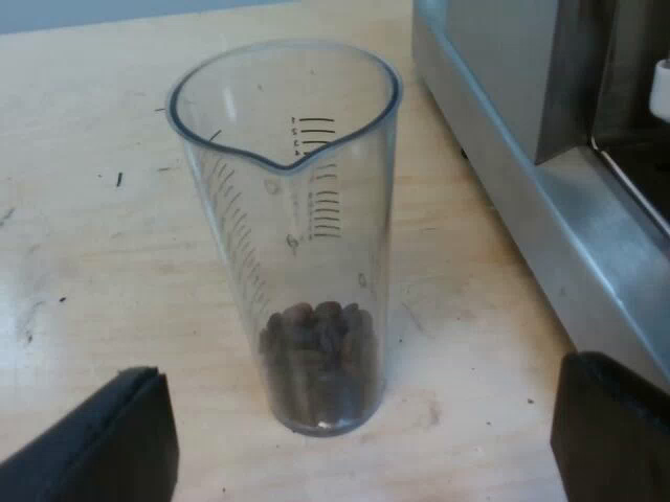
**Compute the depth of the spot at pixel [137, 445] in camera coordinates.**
4.1 in or so.

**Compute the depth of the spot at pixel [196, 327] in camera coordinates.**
9.6 in or so.

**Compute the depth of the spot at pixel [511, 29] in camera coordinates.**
9.0 in or so.

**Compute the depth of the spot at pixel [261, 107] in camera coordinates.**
6.6 in or so.

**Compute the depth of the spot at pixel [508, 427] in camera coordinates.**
8.1 in or so.

